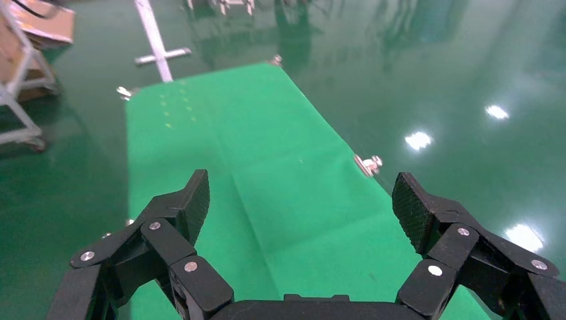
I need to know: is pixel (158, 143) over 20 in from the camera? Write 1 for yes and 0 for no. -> 1
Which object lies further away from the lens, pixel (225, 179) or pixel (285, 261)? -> Pixel (225, 179).
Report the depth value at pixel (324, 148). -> 31.5 in.
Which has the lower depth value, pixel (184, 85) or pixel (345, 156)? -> Pixel (345, 156).
